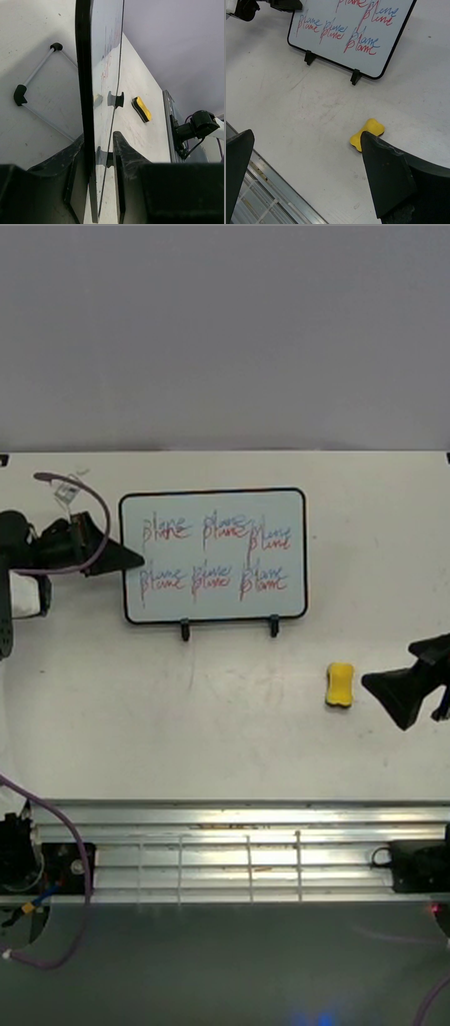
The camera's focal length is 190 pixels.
Query: Along the direction of approach, how far does the sponge located at (x=370, y=126) lie ahead of the tips?
Result: 137 mm
Query: Sideways distance, fingertips to the sponge located at (x=370, y=126)?
Result: right: 119 mm
